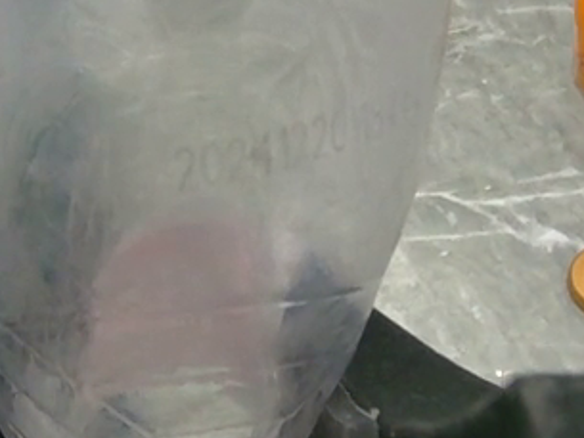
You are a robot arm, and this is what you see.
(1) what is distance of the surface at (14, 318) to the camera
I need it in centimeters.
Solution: about 7.5 centimeters
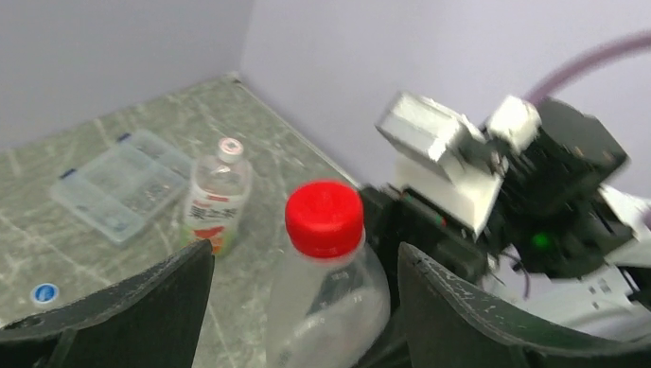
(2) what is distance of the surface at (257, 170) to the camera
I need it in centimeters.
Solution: about 83.4 centimeters
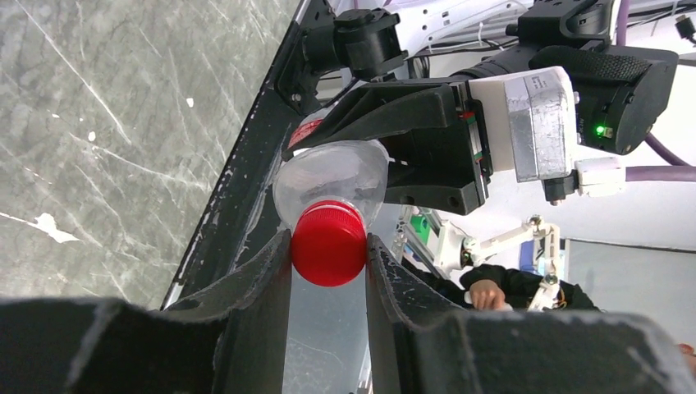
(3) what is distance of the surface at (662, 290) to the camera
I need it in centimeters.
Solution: about 209.7 centimeters
